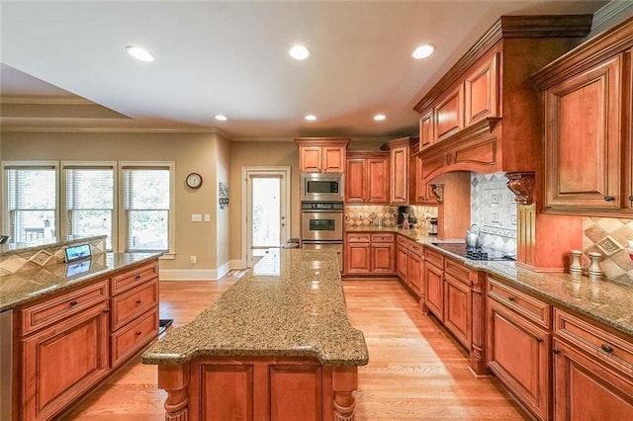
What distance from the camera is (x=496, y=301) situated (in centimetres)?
206

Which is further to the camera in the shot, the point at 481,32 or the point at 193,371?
the point at 481,32

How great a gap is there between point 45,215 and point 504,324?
679cm

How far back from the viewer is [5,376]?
143cm

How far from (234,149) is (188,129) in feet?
3.32

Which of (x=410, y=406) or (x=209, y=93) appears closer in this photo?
(x=410, y=406)

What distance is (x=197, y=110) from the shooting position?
387 cm

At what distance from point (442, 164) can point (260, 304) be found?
259cm

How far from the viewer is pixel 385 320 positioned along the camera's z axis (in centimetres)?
328

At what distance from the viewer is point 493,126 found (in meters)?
2.10

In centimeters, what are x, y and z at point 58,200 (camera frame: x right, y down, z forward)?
(-451, -18, 480)

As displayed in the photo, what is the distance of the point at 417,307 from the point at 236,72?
3.57 meters

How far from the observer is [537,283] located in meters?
1.74

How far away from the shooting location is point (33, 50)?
231 cm

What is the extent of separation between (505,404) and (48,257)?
3641 millimetres

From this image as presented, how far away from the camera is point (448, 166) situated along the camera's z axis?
2922 mm

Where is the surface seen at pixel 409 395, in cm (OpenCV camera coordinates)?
(69, 137, 202)

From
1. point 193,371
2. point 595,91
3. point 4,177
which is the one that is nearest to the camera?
point 193,371

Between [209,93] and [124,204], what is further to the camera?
[124,204]

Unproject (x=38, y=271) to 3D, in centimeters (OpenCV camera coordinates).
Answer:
(-207, 45, 204)

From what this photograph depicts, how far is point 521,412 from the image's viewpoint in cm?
188

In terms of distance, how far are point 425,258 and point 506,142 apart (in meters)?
1.80

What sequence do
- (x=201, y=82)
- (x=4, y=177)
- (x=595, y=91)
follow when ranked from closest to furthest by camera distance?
(x=595, y=91), (x=201, y=82), (x=4, y=177)
